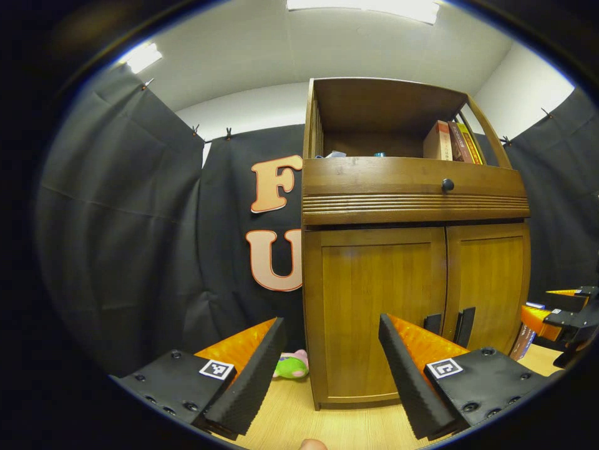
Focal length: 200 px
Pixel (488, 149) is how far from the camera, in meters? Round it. Maybe 0.69 meters.
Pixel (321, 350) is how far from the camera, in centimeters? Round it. Roughly 33 centimeters from the viewpoint.
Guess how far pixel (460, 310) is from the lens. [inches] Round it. The depth is 11 inches.
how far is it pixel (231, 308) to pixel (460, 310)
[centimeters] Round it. Roughly 99 centimeters.
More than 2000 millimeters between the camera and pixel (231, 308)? No
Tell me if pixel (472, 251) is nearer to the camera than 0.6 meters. Yes
